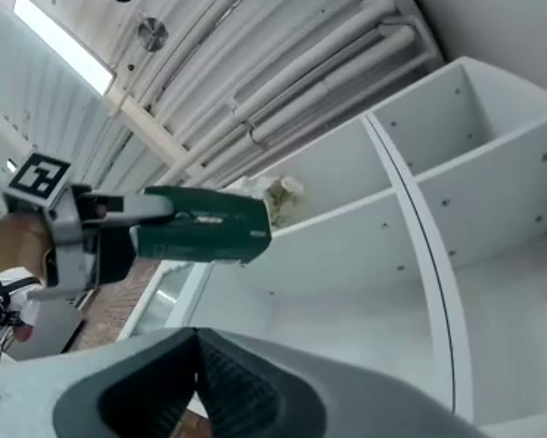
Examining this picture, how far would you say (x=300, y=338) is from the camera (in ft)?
1.676

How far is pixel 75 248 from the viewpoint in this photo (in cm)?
15.6

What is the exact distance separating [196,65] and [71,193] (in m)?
1.665

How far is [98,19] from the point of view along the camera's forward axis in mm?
1016

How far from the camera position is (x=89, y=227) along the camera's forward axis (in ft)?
0.585

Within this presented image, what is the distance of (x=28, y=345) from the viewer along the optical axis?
1.156 m

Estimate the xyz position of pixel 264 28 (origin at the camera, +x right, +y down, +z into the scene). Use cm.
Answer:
(2.7, -119.4, 118.4)

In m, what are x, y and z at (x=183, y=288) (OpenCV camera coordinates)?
(-0.200, 0.165, 0.475)

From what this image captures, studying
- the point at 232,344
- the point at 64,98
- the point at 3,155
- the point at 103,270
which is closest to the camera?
the point at 232,344

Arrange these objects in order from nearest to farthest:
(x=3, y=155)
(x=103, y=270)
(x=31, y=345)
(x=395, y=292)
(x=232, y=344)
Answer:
(x=232, y=344)
(x=103, y=270)
(x=395, y=292)
(x=31, y=345)
(x=3, y=155)

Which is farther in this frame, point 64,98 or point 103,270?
point 64,98

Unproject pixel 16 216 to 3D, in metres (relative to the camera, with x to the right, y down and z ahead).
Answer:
(-0.239, -0.001, 0.121)

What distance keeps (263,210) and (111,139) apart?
8.061 ft

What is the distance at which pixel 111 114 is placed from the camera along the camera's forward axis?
1.395 meters

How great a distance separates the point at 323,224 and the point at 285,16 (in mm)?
1428

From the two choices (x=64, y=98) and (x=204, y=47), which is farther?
(x=64, y=98)

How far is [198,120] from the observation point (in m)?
1.664

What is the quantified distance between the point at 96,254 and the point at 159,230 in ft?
0.270

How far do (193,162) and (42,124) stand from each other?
96.91 inches

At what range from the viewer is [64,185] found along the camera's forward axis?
0.150 meters

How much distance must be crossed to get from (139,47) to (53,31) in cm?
66.8

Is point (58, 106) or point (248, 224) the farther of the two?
point (58, 106)

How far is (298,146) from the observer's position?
135.4 centimetres
